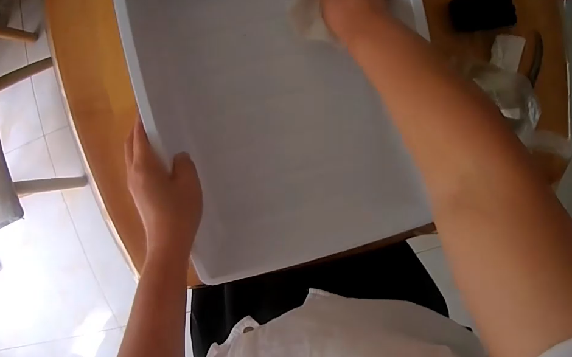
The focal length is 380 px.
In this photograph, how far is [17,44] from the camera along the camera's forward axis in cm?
109.1

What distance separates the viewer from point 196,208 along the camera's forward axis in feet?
1.101

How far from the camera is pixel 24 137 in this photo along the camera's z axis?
1169 millimetres

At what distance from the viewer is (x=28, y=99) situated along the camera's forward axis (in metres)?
1.148

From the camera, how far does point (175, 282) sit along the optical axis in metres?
0.313

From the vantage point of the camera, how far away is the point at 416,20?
33.9cm

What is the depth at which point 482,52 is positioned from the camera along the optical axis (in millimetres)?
481
